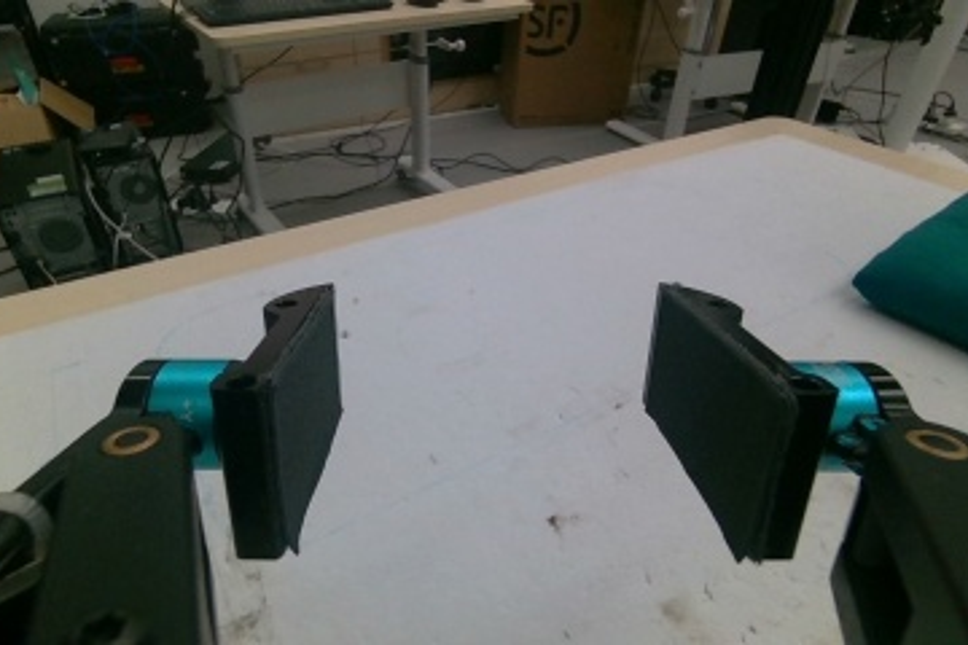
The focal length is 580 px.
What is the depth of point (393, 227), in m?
0.458
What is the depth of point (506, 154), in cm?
230.4
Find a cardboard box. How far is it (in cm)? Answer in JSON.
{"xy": [568, 47], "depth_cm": 238.0}
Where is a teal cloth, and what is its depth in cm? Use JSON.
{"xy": [937, 280], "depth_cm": 31.4}
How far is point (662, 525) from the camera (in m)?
0.228
